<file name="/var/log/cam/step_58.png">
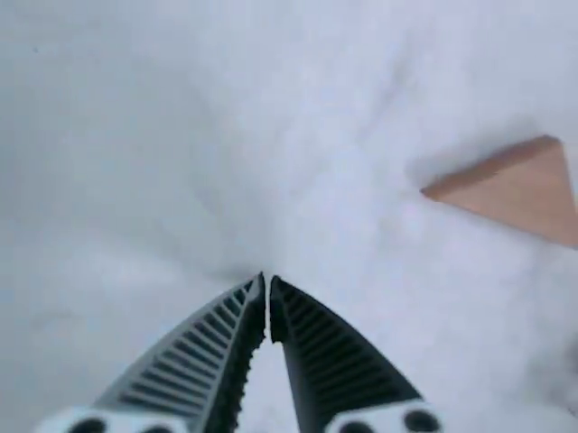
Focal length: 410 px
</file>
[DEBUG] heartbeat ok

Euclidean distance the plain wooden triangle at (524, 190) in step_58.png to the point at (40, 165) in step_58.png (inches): 5.1
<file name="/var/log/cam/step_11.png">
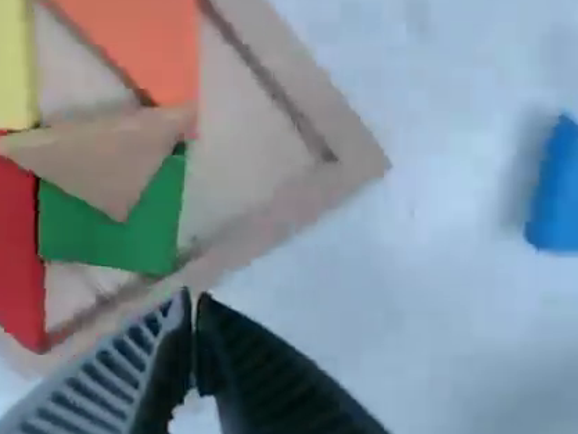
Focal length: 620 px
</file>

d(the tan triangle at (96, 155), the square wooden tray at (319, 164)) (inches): 2.1
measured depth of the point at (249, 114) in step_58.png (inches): 4.2
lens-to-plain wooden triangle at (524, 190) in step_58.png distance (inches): 4.1
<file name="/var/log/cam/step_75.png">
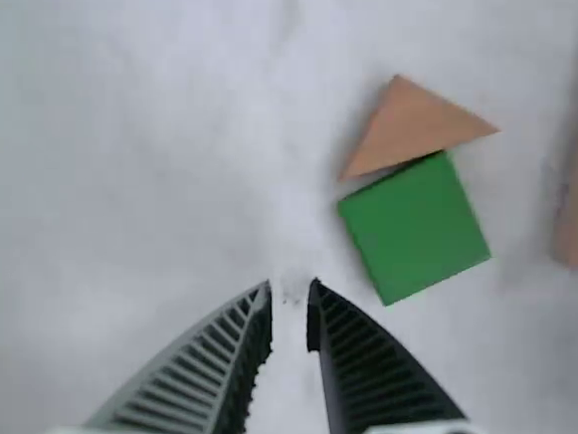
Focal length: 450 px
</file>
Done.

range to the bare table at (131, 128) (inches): 5.4
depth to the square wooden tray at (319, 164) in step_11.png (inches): 6.2
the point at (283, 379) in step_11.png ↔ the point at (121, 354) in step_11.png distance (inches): 1.1
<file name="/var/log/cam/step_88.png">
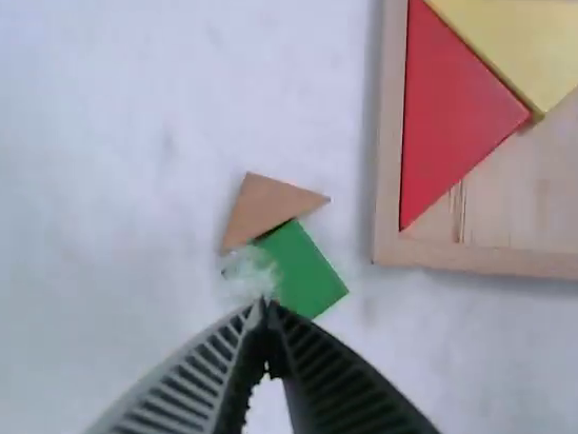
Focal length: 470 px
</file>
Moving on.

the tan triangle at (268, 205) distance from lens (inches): 7.0
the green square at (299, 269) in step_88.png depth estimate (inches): 6.8
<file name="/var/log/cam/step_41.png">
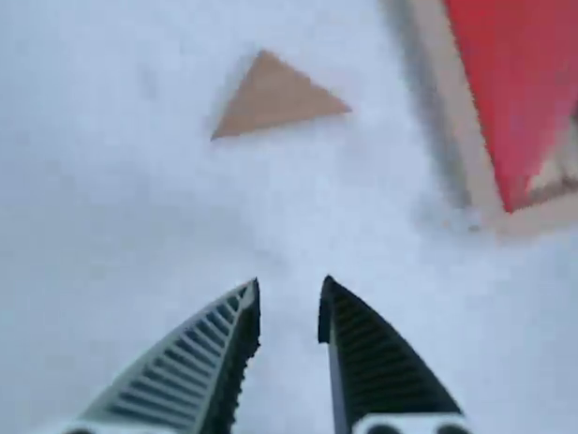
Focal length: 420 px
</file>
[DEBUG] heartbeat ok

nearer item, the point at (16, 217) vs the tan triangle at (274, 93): tan triangle at (274, 93)
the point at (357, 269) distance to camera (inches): 6.4
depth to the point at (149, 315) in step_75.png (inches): 5.8
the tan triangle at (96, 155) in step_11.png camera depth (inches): 5.7
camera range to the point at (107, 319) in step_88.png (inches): 7.3
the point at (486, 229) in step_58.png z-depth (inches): 4.6
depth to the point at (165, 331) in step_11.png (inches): 4.4
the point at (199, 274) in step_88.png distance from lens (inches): 7.3
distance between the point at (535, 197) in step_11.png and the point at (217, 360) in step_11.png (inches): 4.0
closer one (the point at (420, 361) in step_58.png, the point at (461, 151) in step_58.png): point at (461, 151) in step_58.png
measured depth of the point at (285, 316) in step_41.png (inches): 6.7
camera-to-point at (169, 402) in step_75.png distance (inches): 3.3
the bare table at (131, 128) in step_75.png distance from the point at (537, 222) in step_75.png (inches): 5.0
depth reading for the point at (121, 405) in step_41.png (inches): 3.2
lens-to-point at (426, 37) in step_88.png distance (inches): 7.3
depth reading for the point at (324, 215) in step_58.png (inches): 4.6
